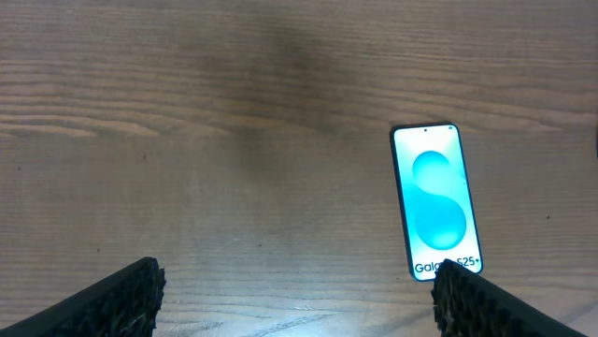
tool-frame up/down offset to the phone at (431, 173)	71 mm down
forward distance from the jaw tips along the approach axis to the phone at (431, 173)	211 mm
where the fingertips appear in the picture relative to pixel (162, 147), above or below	below
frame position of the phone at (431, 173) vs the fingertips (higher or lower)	higher
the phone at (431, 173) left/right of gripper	right
